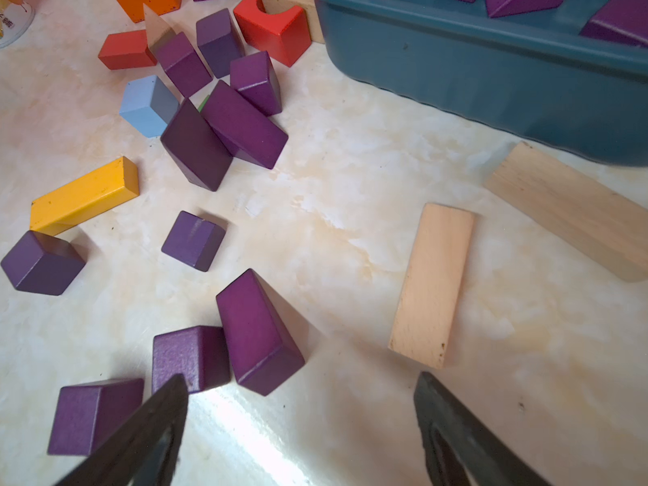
Sweeping the gripper from the image's left edge toward its right edge, which object does it meet first, the plain wood block at (438, 257) or the purple cube at (43, 264)?
the purple cube
If I put my fingers on the left side of the purple cube at (43, 264), from the camera's view, are they between the purple cube at (43, 264) and the plain wood block at (438, 257)?
no
